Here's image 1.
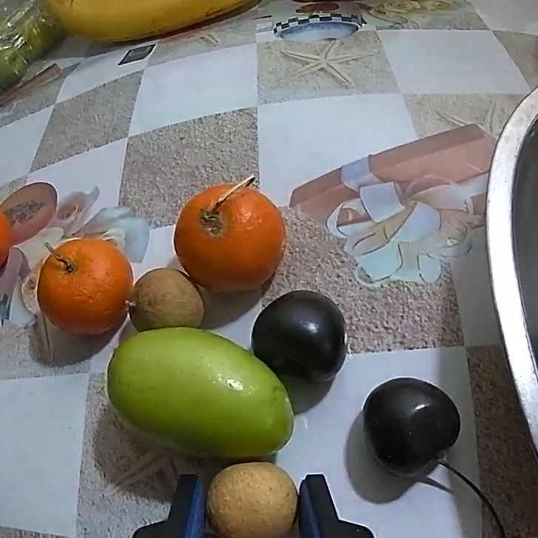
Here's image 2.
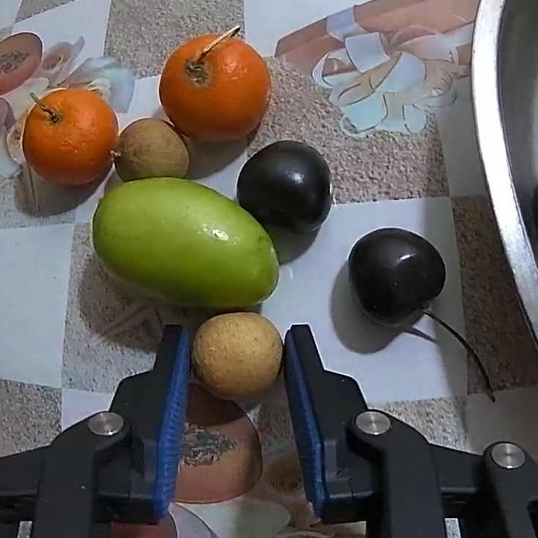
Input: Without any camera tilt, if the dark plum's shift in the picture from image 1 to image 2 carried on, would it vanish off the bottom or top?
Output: top
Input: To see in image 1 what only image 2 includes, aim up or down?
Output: down
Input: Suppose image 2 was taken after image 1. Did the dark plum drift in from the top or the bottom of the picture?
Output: the bottom
